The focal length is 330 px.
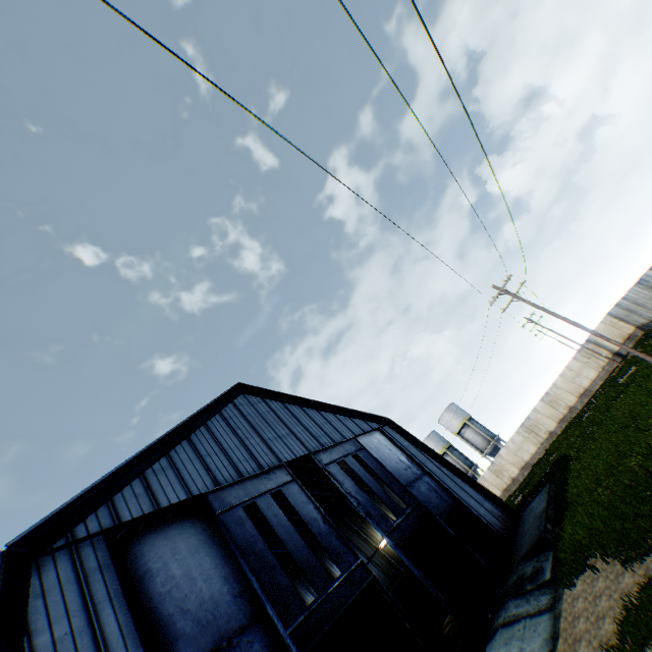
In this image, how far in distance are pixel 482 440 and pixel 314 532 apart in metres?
42.4

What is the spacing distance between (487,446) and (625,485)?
3850 centimetres

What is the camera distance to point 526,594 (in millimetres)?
13547

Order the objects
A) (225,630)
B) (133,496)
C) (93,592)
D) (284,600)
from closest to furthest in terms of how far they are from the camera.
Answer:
(93,592) < (225,630) < (284,600) < (133,496)

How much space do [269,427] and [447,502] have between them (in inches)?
488

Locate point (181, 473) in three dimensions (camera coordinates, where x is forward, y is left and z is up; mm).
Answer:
(13484, 5963, -6089)

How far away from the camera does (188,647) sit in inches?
360

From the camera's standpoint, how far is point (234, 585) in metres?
11.1

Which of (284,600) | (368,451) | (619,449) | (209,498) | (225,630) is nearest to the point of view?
(225,630)

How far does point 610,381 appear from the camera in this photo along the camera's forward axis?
31500 mm

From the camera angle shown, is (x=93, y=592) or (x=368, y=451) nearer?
(x=93, y=592)

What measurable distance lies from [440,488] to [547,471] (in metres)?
14.3

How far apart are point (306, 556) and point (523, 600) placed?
9118 mm

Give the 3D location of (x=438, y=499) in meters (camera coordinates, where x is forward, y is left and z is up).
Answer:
(20.58, -7.11, -10.96)

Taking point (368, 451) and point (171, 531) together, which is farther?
point (368, 451)

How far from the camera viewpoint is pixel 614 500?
12.4 metres

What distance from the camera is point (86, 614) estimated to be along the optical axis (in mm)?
8391

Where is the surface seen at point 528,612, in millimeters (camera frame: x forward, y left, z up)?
(12391, -7686, -10900)

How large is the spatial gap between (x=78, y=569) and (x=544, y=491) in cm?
2525

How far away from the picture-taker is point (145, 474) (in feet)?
41.5

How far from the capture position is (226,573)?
11.4 m

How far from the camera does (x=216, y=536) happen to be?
12.3m

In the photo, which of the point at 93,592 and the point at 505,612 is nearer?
the point at 93,592
